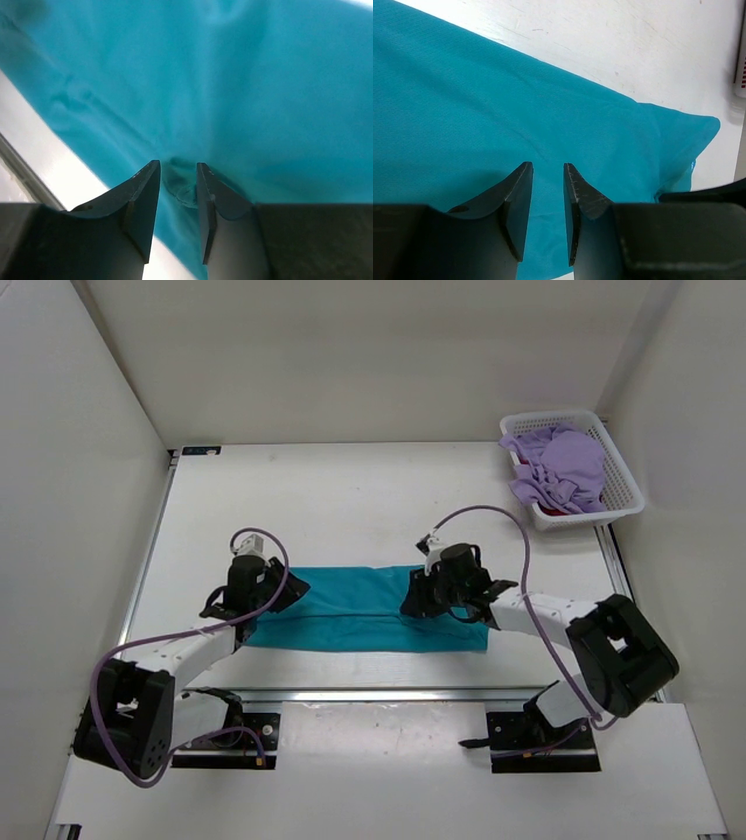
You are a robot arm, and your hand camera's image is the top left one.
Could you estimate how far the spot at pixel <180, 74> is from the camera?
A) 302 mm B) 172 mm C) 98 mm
B)
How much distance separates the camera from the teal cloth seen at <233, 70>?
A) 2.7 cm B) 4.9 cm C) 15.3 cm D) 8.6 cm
C)
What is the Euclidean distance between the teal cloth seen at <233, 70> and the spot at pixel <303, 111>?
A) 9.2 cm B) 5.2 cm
B)
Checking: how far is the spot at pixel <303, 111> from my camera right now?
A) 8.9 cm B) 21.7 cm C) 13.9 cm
C)
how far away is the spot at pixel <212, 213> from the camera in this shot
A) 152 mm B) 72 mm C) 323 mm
B)
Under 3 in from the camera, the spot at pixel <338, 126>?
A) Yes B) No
B)
